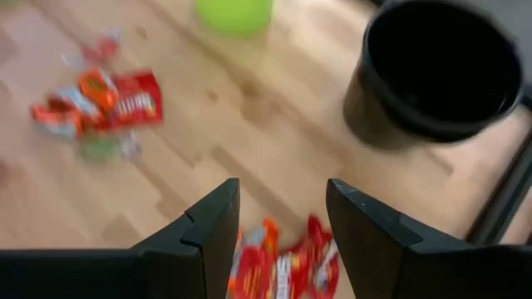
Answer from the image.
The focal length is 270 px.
From the hand camera's perspective, the green cup seen at x=238, y=17 is offset from the gripper centerline by 3.6 inches up.
From the hand camera's perspective, the black cup seen at x=436, y=84 is offset from the gripper centerline by 0.5 inches up.
Seen from the wrist camera, the green cup seen at x=238, y=17 is offset from the fingertips by 1.7 inches left.
